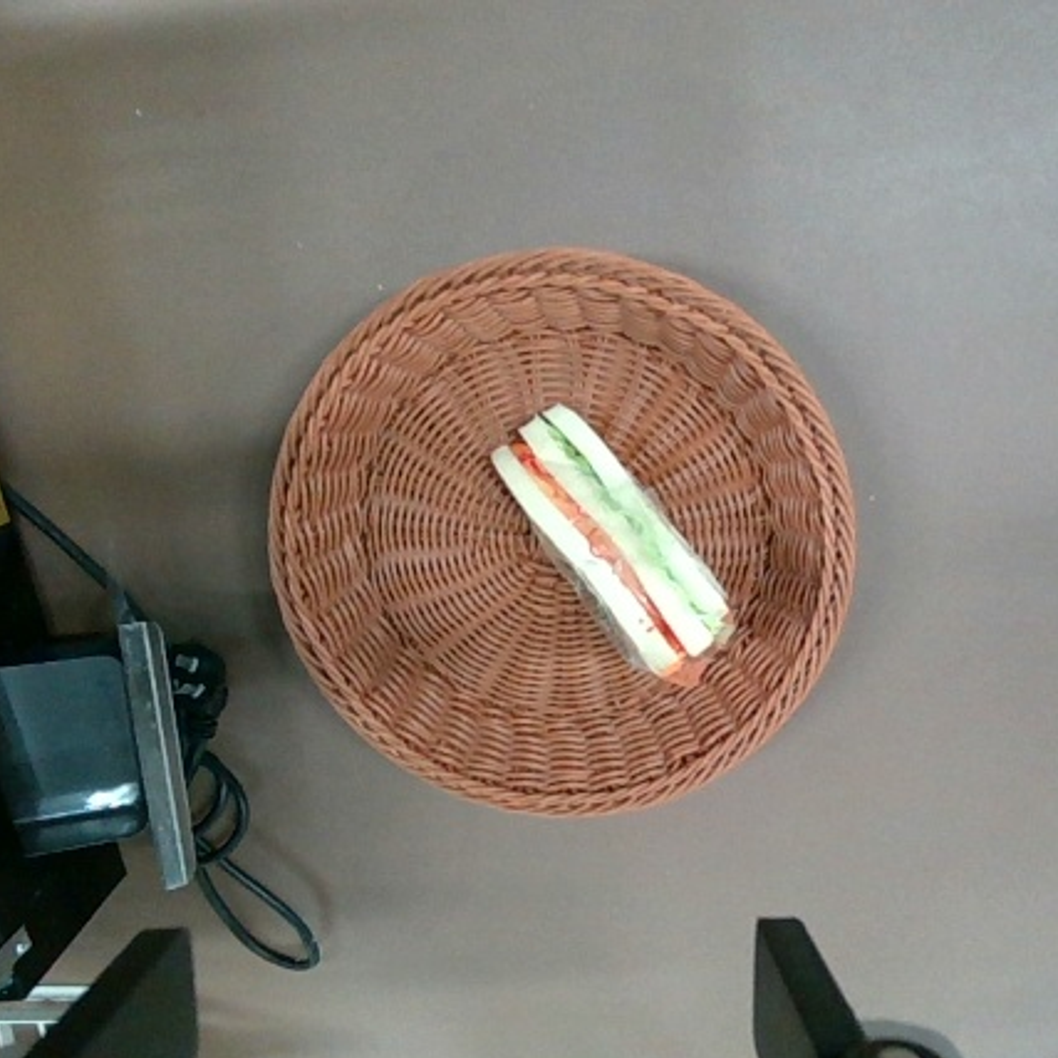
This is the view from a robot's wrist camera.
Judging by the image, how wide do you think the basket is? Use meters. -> 0.290
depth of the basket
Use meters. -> 0.533
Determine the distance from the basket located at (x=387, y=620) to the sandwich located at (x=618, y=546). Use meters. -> 0.163
